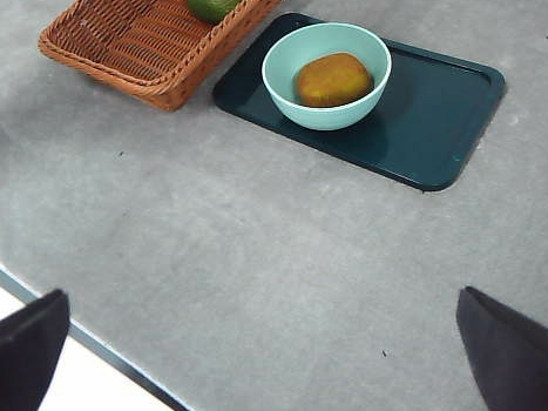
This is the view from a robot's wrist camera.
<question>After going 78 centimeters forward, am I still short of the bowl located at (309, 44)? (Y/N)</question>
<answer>N</answer>
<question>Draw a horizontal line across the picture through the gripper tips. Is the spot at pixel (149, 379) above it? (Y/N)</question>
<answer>N</answer>
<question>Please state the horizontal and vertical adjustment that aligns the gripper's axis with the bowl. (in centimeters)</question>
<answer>right by 4.7, up by 0.5</answer>
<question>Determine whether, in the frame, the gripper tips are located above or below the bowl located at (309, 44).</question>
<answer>below</answer>
